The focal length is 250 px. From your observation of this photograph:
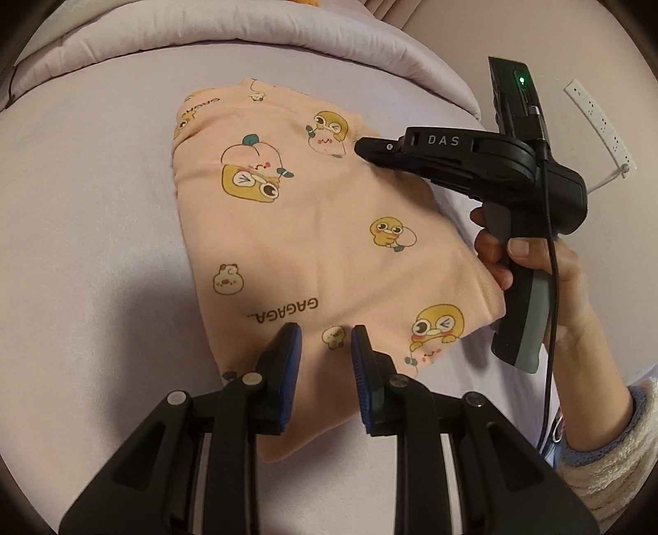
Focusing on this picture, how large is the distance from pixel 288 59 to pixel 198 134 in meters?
0.248

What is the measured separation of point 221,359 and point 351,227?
0.317 ft

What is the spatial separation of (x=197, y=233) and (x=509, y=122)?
18.6 cm

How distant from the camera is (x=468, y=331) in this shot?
138mm

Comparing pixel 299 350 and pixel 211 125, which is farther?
pixel 211 125

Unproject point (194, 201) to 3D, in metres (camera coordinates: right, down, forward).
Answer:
(-0.066, -0.034, 0.109)

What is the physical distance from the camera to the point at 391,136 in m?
0.252

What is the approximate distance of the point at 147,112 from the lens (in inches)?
5.36

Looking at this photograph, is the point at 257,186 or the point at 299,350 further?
the point at 257,186

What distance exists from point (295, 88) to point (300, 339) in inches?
10.04

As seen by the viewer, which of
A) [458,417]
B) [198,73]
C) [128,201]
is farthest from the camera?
[198,73]

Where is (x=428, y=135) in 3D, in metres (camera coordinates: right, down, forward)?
(0.058, -0.079, 0.124)

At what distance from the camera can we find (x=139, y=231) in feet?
0.353

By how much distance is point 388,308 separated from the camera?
0.437 ft

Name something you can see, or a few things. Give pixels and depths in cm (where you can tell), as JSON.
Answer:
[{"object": "lilac bed sheet", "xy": [82, 206]}, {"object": "peach garment", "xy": [313, 231], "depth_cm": 13.0}, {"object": "power strip", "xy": [601, 124]}, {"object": "fleecy sleeve", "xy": [611, 448]}]

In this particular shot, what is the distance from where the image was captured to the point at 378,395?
73mm

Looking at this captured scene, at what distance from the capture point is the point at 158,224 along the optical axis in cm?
11.4

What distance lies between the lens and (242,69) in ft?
0.667
